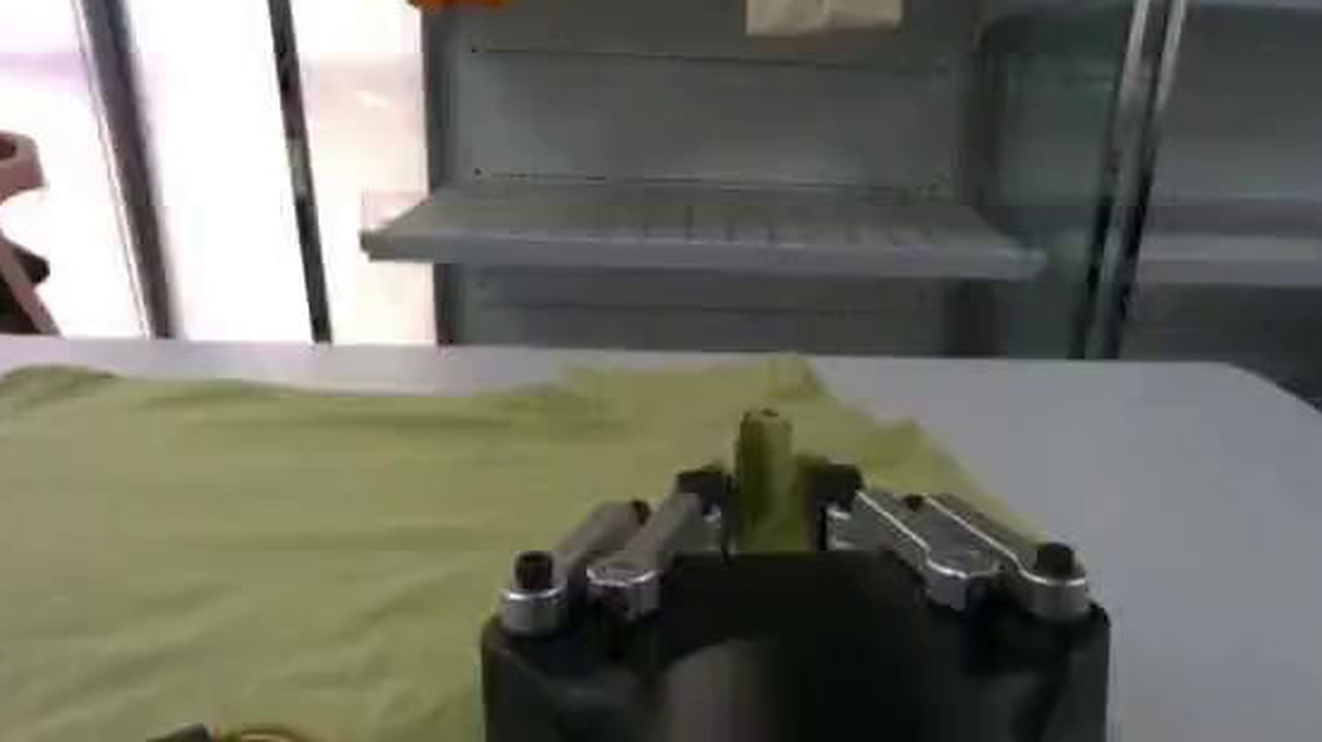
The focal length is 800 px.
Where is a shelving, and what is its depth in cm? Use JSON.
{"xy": [508, 223], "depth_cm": 108.4}
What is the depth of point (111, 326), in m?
1.703
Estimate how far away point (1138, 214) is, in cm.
95.5
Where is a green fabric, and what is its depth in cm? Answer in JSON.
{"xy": [247, 542], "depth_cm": 30.5}
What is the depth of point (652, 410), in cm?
43.0
